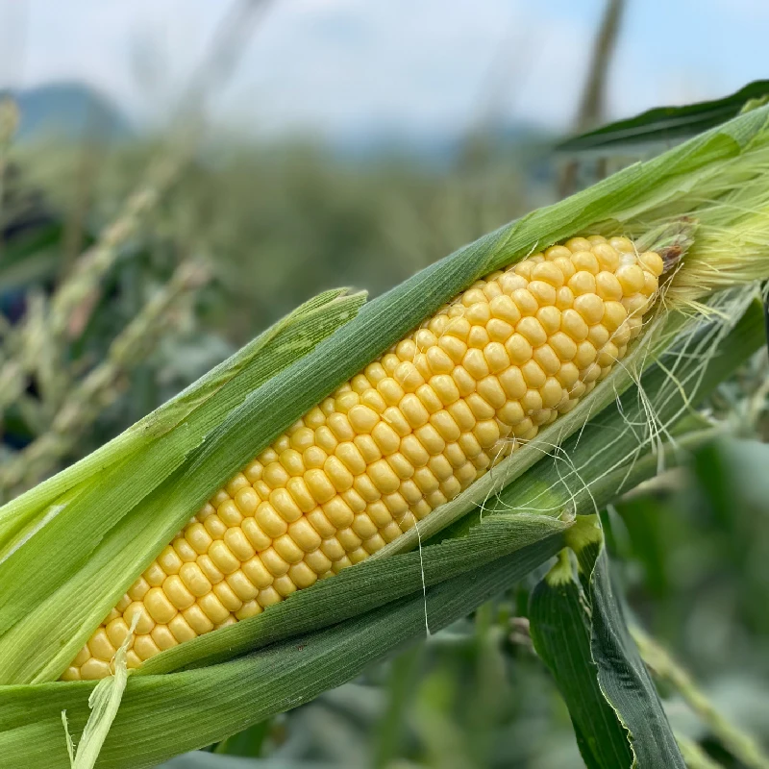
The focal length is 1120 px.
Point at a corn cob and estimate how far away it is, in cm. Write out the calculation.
Location: (393, 442)
Opposite edges: (66, 678), (657, 255)
Size in the image = √((657 − 66)² + (678 − 255)²) = 727 px
Actual size ≈ 17.5 cm
Distance from the camera = focal length × actual size / size in the image = 1120 × 17.5 / 727 = 27.0 cm
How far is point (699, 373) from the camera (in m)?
0.305
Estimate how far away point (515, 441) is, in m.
0.276
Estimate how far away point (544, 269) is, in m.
0.270
